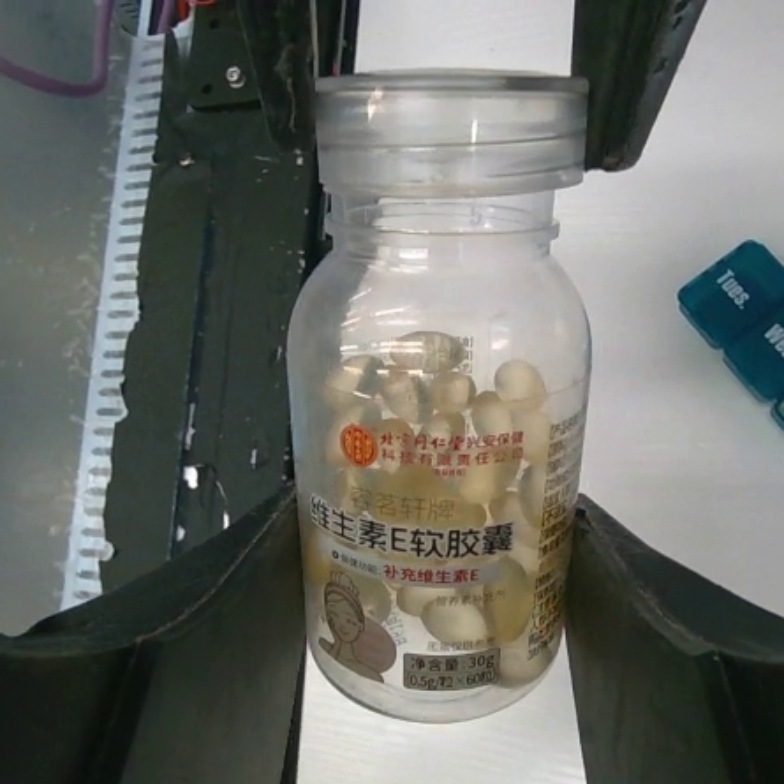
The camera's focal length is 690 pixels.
Query: How much jaw opening does the vial seen at (439, 347) require in m?
Result: 0.047 metres
